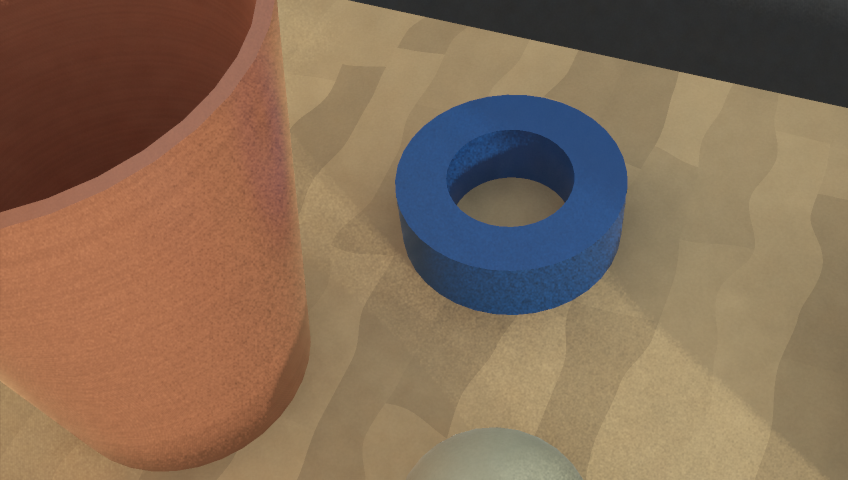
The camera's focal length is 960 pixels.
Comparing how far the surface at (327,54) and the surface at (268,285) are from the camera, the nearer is the surface at (268,285).
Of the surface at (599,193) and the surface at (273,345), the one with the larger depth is the surface at (599,193).
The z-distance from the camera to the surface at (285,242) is 19 centimetres.
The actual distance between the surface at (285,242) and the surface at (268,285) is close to 1 centimetre.
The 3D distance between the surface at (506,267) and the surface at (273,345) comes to 6 centimetres.
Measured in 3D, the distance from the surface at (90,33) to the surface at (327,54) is 11 centimetres.
